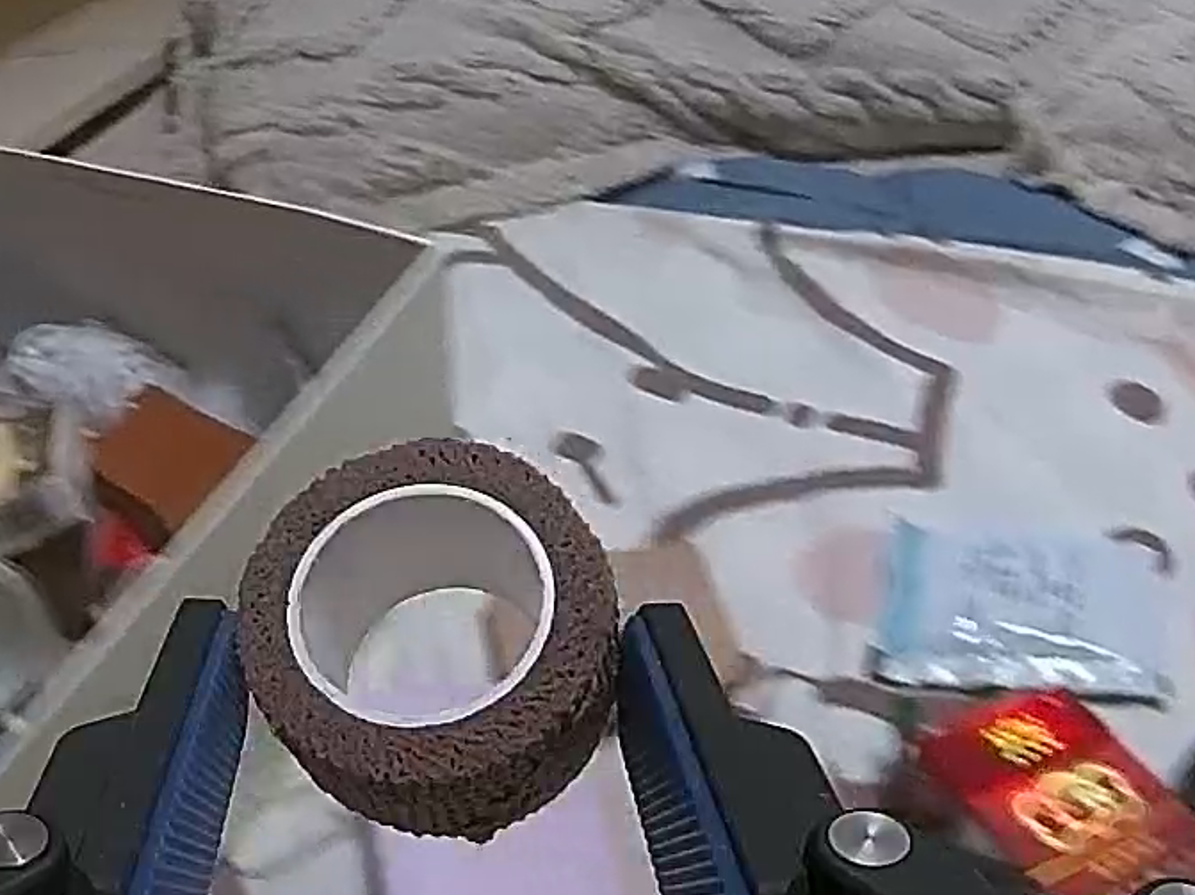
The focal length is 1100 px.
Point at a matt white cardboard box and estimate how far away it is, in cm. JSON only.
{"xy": [312, 312], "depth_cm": 38.2}
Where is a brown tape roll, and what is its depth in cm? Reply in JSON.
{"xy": [430, 513], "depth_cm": 12.8}
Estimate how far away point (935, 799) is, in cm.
24.2
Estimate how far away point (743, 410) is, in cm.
43.3
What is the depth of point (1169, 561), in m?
0.314
